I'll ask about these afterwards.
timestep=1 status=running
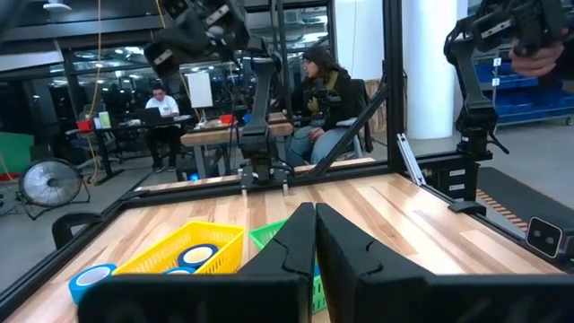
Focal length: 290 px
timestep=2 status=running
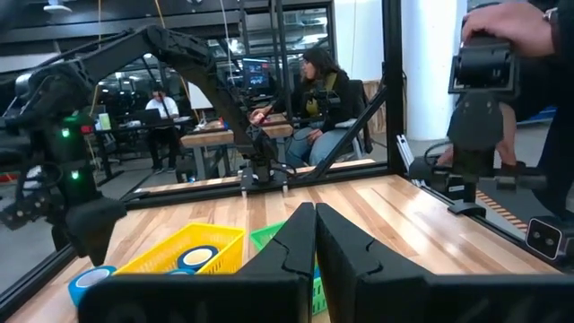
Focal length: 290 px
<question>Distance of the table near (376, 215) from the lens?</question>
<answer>about 0.57m</answer>
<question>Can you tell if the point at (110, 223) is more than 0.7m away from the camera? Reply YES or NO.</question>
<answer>NO</answer>
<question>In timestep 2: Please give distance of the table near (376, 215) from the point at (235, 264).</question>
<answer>about 0.29m</answer>
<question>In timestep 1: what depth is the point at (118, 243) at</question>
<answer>about 0.56m</answer>
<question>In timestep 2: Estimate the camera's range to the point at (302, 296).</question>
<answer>about 0.04m</answer>
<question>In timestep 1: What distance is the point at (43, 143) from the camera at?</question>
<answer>about 3.96m</answer>
